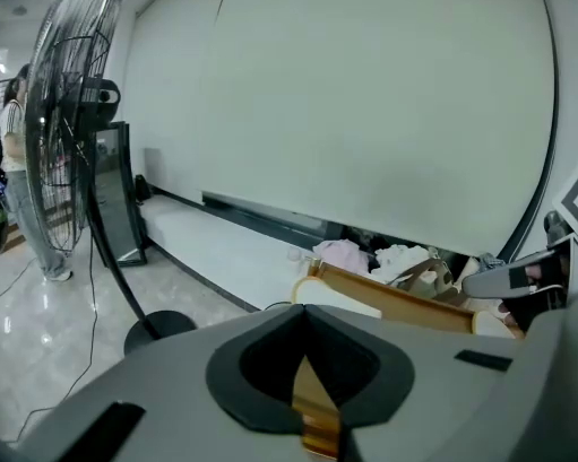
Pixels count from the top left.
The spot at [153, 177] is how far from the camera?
About 47 in.

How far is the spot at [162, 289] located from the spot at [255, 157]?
About 41 in.

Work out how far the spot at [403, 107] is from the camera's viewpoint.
About 17 in.

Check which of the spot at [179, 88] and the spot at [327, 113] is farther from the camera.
The spot at [179, 88].

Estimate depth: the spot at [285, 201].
About 31 in.

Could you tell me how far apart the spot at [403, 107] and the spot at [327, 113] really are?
About 11 in.

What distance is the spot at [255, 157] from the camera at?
About 29 in.

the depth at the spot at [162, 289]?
About 39 in.

